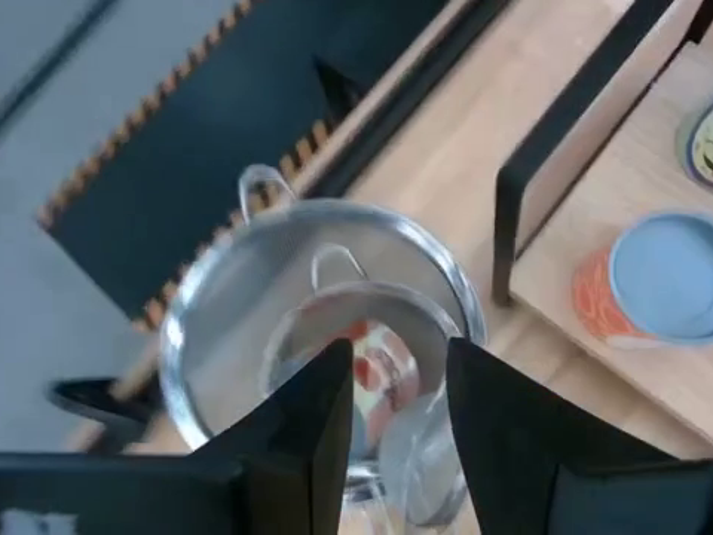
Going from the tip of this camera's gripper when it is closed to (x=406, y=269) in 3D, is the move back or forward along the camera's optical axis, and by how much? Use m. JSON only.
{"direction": "forward", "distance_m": 0.160}

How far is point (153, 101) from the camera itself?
1.276 m

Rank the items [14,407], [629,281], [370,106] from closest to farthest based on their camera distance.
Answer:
[629,281]
[370,106]
[14,407]

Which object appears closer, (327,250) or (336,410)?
(336,410)

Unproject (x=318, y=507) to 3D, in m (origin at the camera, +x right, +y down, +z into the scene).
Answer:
(-0.005, 0.032, 0.064)

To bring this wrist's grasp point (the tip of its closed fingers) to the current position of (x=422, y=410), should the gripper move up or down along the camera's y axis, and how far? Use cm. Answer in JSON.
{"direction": "down", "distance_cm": 5.3}

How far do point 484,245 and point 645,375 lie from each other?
123 mm

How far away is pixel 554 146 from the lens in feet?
0.535

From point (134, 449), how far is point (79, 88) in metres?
1.318

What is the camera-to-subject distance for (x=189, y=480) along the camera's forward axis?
3.5 centimetres

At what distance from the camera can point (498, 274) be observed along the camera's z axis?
0.254 metres

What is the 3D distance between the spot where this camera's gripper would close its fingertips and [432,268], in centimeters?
16.2

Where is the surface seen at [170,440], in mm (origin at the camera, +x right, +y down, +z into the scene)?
(-128, 119, 327)

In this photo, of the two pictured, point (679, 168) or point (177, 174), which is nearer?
point (679, 168)

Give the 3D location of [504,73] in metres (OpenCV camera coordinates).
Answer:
(0.109, -0.142, 0.354)

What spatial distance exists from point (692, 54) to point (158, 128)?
1195mm

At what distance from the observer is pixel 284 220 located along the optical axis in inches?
9.54

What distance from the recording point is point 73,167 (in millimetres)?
1270

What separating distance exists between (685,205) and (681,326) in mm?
98

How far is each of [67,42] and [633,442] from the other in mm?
1683

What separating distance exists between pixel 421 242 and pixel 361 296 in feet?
0.147

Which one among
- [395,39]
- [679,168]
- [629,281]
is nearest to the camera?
[629,281]

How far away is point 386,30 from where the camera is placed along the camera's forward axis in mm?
760

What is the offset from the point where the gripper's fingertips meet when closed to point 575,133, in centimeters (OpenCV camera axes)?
(7.2, -7.0, 6.9)

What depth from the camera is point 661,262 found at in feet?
0.734

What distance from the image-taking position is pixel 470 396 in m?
0.088

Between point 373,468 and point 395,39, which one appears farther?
point 395,39
